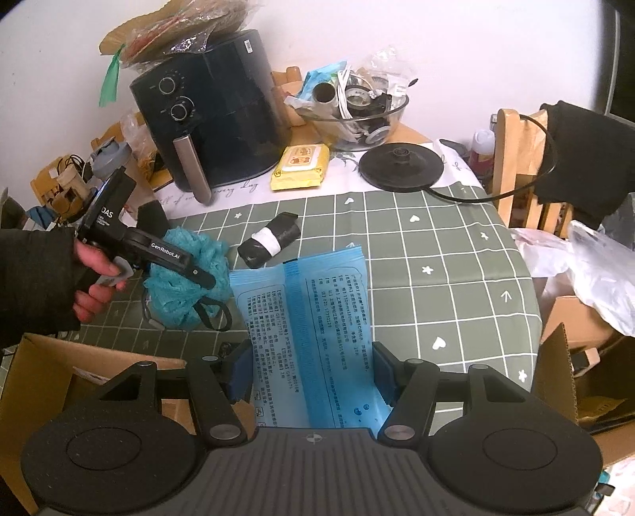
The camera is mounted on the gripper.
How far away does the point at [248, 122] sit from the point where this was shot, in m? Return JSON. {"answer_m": 0.48}
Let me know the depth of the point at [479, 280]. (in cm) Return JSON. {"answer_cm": 33}
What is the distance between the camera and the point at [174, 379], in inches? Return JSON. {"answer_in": 3}
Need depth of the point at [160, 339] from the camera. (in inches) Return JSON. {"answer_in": 15}
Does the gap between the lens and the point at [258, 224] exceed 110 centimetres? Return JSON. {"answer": false}
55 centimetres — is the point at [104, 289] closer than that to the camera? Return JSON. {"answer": true}
